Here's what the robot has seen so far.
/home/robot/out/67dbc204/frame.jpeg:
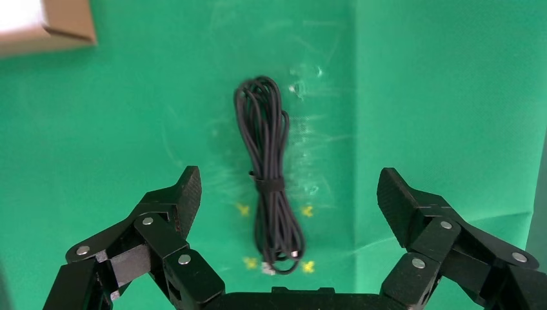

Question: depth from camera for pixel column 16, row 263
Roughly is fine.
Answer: 34 centimeters

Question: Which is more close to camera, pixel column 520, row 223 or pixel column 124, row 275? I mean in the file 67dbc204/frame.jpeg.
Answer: pixel column 124, row 275

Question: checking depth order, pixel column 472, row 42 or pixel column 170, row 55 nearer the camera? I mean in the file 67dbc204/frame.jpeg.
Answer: pixel column 472, row 42

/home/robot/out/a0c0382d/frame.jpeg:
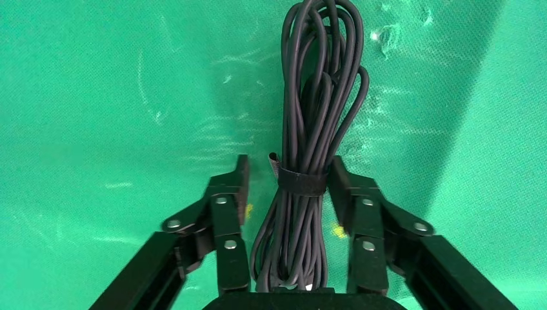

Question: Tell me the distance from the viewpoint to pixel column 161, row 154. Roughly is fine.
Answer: 18 centimeters

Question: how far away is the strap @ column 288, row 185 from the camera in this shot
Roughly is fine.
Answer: 15 centimeters

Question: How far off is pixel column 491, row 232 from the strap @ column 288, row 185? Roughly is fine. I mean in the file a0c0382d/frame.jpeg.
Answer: 14 centimeters

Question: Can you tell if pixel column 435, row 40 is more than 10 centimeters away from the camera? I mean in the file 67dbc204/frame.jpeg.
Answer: yes

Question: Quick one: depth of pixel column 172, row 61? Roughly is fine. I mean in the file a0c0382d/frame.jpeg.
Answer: 16 centimeters

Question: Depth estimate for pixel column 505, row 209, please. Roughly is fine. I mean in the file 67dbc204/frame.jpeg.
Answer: 25 centimeters

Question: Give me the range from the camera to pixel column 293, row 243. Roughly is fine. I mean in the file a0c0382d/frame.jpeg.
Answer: 16 centimeters

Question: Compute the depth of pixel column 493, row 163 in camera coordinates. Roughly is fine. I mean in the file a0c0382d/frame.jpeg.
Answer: 16 centimeters

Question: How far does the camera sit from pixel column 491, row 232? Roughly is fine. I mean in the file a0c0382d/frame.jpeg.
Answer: 18 centimeters

